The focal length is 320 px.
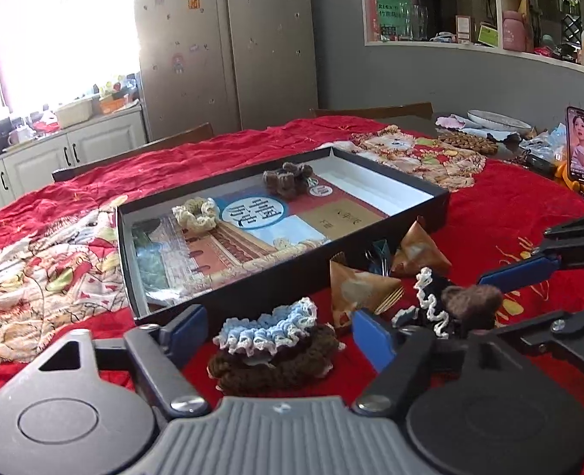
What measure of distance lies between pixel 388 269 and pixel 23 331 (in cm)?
34.3

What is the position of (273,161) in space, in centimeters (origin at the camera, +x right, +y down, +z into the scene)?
(-2.5, -10.3, 42.9)

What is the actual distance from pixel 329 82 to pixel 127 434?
180.5cm

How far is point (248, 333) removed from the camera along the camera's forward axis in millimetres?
180

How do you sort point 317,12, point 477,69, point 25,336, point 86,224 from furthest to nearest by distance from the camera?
point 317,12 > point 477,69 > point 86,224 > point 25,336

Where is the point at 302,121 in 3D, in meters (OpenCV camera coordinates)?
(0.027, -0.288, 0.764)

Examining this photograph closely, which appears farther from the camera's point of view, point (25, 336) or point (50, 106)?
point (50, 106)

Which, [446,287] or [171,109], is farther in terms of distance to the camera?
[171,109]

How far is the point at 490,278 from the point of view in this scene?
186mm

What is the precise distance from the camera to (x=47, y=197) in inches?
19.33

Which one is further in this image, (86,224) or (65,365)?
(86,224)

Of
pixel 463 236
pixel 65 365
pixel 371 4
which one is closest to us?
pixel 65 365

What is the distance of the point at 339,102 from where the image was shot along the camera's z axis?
159.9cm

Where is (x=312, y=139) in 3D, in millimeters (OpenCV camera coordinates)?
(44, -204, 643)

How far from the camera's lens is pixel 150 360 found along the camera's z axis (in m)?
0.078

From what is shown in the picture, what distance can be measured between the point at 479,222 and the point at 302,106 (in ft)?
4.823

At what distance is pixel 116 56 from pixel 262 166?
1993 mm

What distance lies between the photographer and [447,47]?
0.934 m

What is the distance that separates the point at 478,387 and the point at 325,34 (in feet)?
5.940

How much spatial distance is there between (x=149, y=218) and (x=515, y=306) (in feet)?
1.297

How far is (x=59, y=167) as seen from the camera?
4.685ft

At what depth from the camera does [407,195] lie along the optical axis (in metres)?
0.364

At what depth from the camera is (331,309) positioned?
0.225 m
